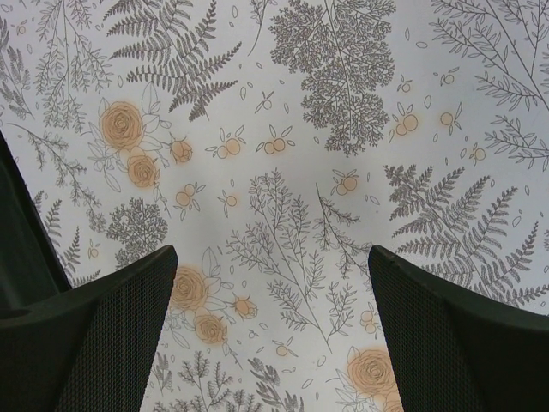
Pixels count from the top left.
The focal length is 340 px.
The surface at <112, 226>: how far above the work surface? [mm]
It's 0 mm up.

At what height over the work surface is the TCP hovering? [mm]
I'd estimate 116 mm.

